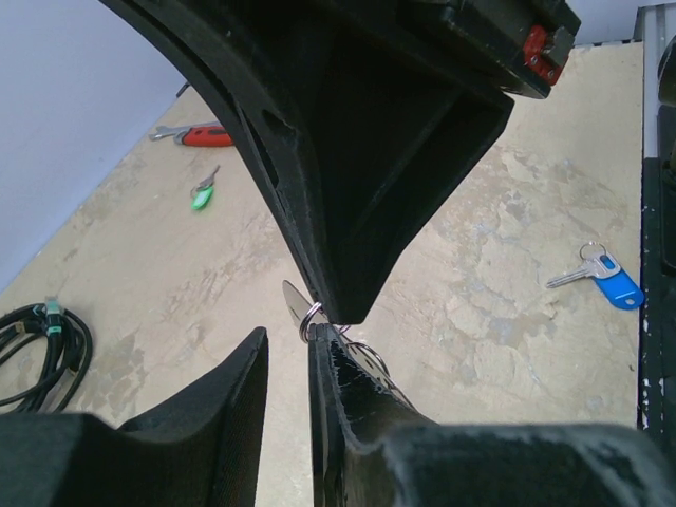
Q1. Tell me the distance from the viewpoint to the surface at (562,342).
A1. 13.0 inches

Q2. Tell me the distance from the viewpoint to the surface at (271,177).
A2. 4.3 inches

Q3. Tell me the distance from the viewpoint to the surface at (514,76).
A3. 3.9 inches

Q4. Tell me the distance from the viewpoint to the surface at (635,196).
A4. 15.5 inches

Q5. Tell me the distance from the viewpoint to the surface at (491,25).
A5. 3.4 inches

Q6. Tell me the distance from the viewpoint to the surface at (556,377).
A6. 12.4 inches

